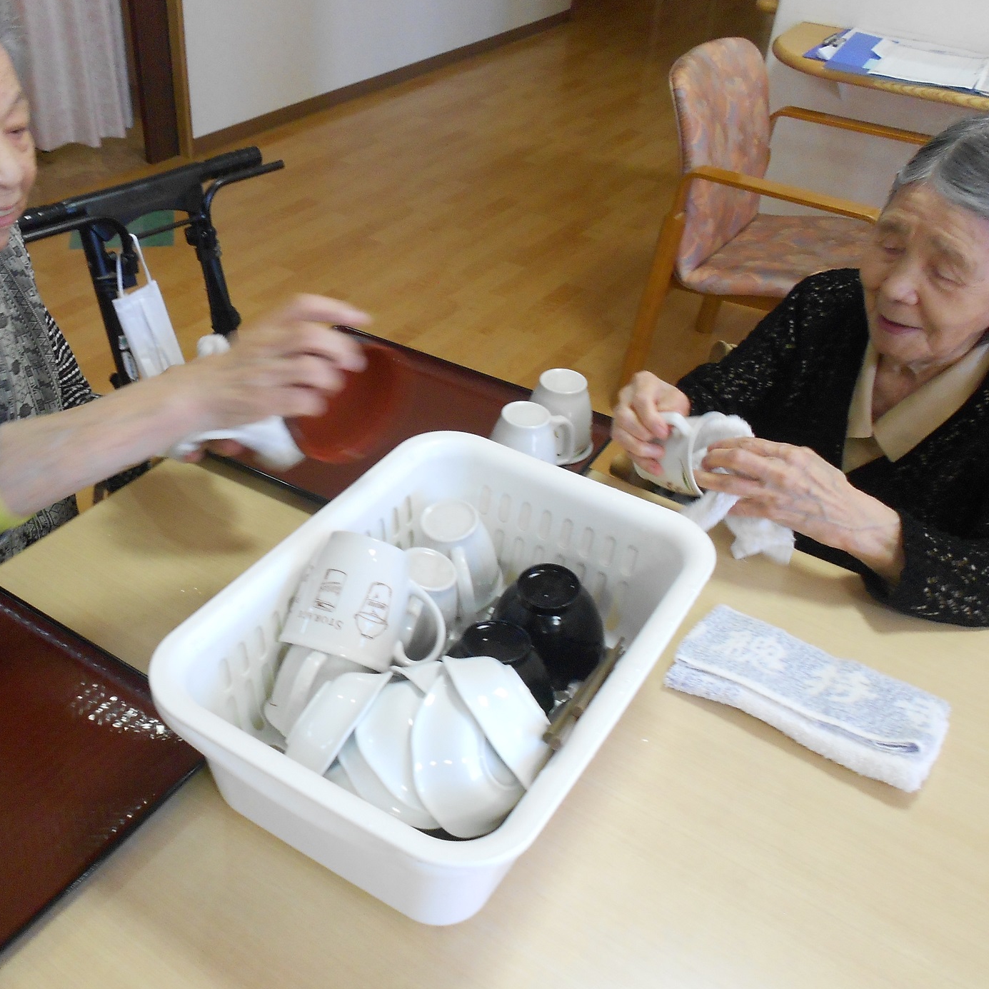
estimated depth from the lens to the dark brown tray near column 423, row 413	107.5 centimeters
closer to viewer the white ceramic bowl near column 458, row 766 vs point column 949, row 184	The white ceramic bowl near column 458, row 766
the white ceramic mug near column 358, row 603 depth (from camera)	71.4 centimeters
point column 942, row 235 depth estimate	97.5 centimeters
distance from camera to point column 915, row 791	75.4 centimeters
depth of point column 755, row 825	73.8 centimeters
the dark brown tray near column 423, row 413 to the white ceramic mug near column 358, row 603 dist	38.8 centimeters
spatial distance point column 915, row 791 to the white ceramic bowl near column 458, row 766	31.3 centimeters
